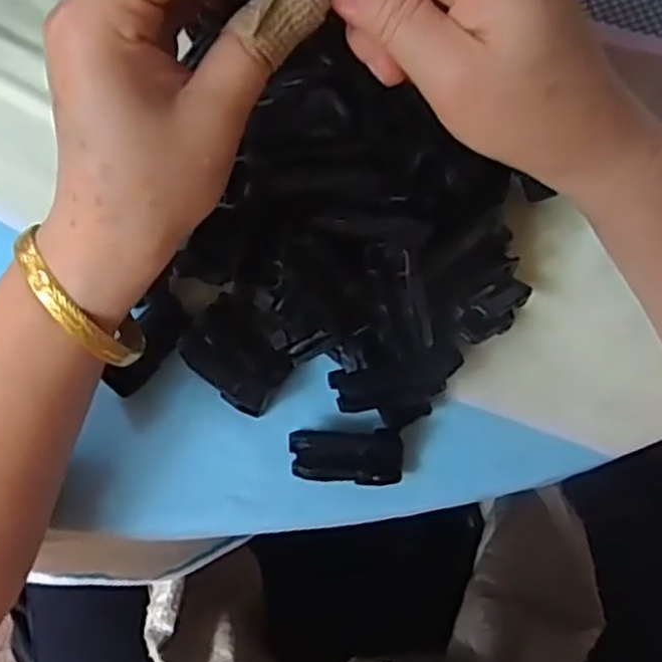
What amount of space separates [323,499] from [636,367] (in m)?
0.15

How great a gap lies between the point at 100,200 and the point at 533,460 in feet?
0.72

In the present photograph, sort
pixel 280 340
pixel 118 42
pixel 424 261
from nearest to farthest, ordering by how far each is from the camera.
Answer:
pixel 118 42 < pixel 424 261 < pixel 280 340

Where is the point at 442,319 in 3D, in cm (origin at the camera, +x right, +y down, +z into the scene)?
(4.6, -0.5, 31.4)

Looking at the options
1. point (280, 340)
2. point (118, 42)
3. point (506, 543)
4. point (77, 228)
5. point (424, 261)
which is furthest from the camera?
point (506, 543)

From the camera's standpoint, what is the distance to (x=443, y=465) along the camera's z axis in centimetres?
33.7

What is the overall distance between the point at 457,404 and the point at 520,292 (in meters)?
0.06

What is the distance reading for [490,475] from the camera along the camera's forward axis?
1.108 ft

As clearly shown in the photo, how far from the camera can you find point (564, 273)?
0.35 metres

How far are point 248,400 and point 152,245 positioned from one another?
0.355 ft

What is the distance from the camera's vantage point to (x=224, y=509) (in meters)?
0.33

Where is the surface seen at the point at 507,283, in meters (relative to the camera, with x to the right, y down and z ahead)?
(0.079, -0.021, 0.341)

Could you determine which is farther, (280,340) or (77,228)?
(280,340)

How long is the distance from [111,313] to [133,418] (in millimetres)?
98

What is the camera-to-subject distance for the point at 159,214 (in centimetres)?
22.3

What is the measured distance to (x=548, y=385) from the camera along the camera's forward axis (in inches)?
13.80

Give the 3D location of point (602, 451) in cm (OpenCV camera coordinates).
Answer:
(11.9, 5.2, 34.3)

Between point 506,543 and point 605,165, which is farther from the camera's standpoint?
point 506,543

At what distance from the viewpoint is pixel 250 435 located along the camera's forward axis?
13.14 inches

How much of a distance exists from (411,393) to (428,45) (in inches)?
5.75

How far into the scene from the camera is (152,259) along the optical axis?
0.24m

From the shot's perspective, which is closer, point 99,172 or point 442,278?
point 99,172

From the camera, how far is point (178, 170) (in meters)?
0.22
